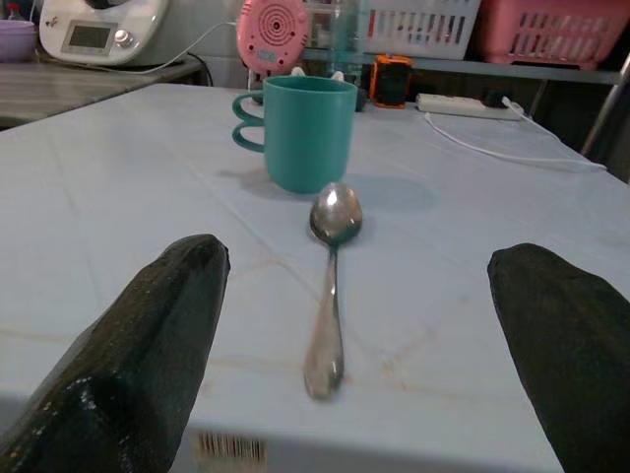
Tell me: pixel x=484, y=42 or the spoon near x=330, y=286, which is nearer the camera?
The closer one is the spoon near x=330, y=286.
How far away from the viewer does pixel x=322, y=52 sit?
Roughly 763 mm from the viewpoint.
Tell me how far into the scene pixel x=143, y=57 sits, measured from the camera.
It's roughly 888 mm from the lens.
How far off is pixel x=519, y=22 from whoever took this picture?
700 mm or so.
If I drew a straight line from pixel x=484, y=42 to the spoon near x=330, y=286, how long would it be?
It comes to 697 mm.
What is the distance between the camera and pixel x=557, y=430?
Estimated at 73 mm.
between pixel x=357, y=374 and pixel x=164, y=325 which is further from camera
The more distant is pixel x=357, y=374.
